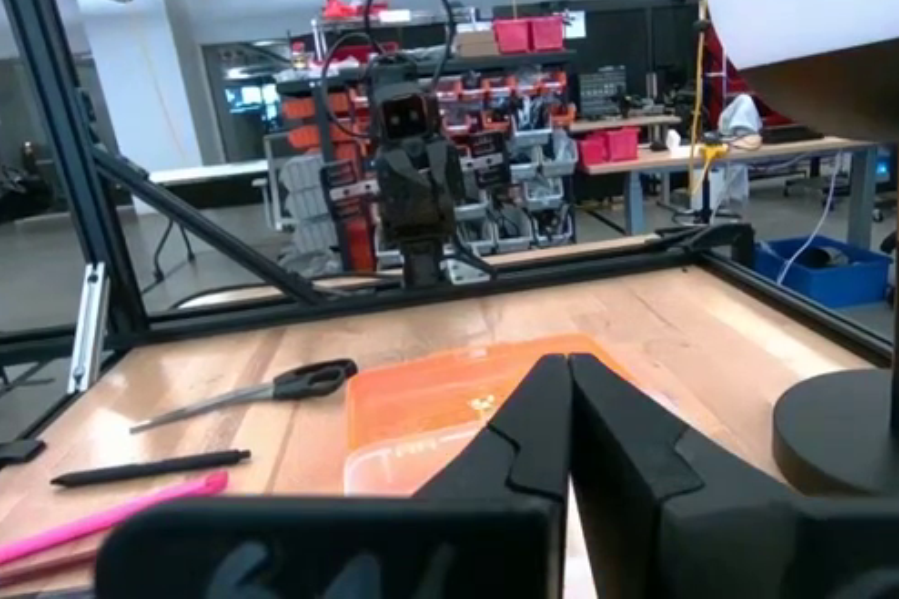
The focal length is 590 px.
In photo terms, if a rope tied to the pink pen near column 50, row 541 is pulled leftwards, does the pink pen near column 50, row 541 move away from the centre or toward the centre? Return JSON.
Answer: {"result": "away from the centre"}
If the camera photo were rotated 360 degrees, which side of the black pen near column 219, row 459 would the pink pen near column 50, row 541 appear on: right or left? Return JSON.
Answer: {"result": "left"}
If this photo were placed immediately to the left of another photo, would the black pen near column 219, row 459 be closer to the join than to this photo's outer edge? Return JSON.
Answer: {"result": "no"}
